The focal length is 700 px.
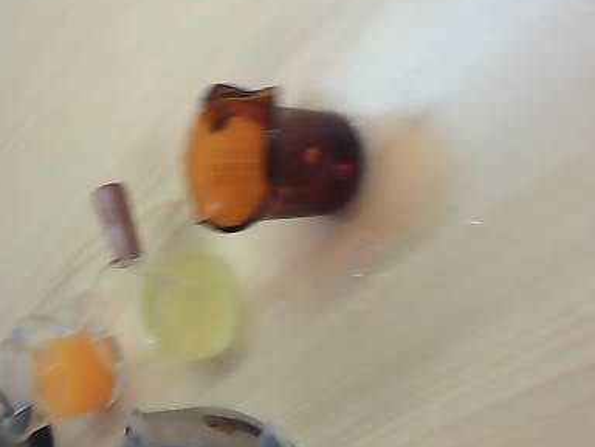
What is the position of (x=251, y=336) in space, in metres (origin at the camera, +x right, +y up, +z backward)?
(-0.024, -0.059, -0.377)

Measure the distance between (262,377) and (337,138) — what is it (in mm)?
138

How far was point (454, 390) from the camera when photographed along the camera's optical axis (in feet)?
0.97

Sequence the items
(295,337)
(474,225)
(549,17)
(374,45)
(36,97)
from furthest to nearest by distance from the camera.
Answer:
(36,97) > (295,337) > (374,45) > (474,225) > (549,17)

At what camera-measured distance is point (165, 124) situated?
1.380 ft

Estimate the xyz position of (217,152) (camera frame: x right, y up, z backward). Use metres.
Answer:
(-0.036, 0.032, -0.315)

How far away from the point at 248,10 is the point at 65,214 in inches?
8.81

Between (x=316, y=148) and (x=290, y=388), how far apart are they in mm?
131

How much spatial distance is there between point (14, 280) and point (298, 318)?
0.31 metres

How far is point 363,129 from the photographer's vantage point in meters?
0.32

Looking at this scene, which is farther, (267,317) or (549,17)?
(267,317)

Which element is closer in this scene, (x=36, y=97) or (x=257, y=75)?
(x=257, y=75)

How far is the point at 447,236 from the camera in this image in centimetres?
29.4

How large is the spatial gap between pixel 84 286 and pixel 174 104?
156mm

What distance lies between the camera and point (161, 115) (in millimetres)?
421

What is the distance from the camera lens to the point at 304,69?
13.50 inches

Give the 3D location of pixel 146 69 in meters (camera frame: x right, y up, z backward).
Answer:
(-0.094, 0.096, -0.431)

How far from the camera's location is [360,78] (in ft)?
1.05

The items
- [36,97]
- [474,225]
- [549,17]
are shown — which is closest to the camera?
[549,17]

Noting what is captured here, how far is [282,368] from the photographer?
0.36 m

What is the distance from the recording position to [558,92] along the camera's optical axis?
10.25 inches

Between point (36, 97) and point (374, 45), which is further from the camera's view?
point (36, 97)

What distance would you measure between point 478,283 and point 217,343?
0.513ft
